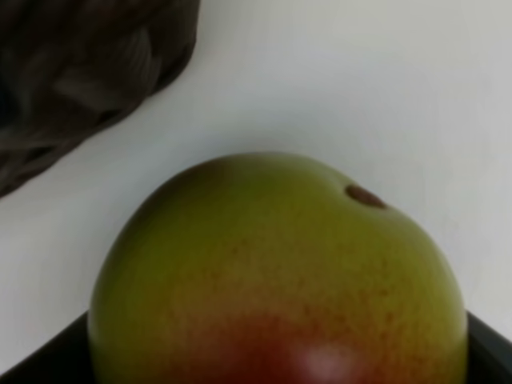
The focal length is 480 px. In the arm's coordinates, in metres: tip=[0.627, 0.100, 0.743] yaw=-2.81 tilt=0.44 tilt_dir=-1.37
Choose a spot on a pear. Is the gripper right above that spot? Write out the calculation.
Pear: at (276, 276)
Going straight down, the gripper lands at: (274, 313)
Error right in the image ≈ -0.004 m
Error up in the image ≈ 0.016 m
Image right, in the arm's axes = (cos(yaw), sin(yaw)) = (cos(-2.81), sin(-2.81)) = (-0.946, -0.326)
Image up, in the arm's axes = (-sin(yaw), cos(yaw)) = (0.326, -0.946)
Move = error right × image right + error up × image up = -0.004 × (-0.946, -0.326) + 0.016 × (0.326, -0.946) = (0.009, -0.014) m
Target = tip + move = (0.627, 0.100) + (0.009, -0.014) = (0.636, 0.086) m
Distance to move = √(0.009² + (-0.014)²) = 0.017 m
Lined up (within 0.02 m)? 0.017 < 0.02, so yes
